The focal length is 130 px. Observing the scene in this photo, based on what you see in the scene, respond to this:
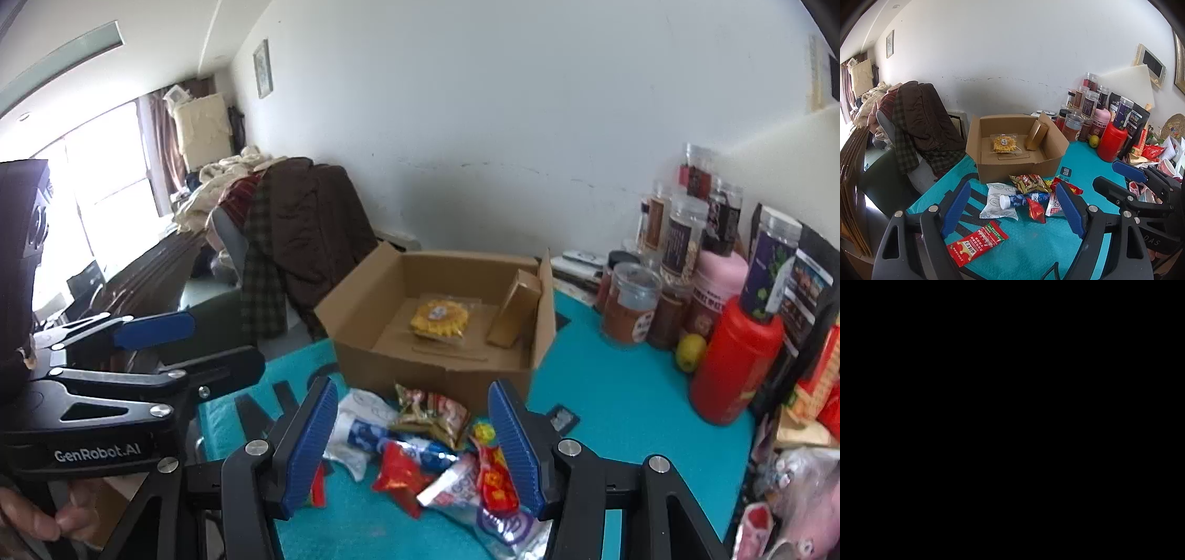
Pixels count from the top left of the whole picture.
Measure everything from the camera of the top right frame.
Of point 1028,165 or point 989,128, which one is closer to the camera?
point 1028,165

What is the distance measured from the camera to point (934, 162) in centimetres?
72.1

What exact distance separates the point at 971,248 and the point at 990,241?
0.153ft

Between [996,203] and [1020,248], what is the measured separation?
0.12 metres

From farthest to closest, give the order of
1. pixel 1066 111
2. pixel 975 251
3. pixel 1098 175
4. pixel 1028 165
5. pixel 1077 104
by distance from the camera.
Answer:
pixel 1066 111, pixel 1077 104, pixel 1098 175, pixel 1028 165, pixel 975 251

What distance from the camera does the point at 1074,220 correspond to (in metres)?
0.07

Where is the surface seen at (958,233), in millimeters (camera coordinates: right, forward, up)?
(-122, 241, -202)

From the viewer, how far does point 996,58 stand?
0.63 meters

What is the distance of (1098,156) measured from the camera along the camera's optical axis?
480 millimetres

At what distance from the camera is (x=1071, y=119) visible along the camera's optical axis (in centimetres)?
49.2

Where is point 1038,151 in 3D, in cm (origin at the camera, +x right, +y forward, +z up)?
(9.8, 48.3, -2.1)

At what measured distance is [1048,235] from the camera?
0.25m

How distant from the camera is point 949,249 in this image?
7.86 inches

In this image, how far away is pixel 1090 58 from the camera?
45.2 cm

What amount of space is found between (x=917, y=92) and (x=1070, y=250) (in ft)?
3.21

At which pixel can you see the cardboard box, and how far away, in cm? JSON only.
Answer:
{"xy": [1017, 170], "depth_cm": 33.6}

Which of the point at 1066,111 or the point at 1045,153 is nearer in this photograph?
the point at 1045,153

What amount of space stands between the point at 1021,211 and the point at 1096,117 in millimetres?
492
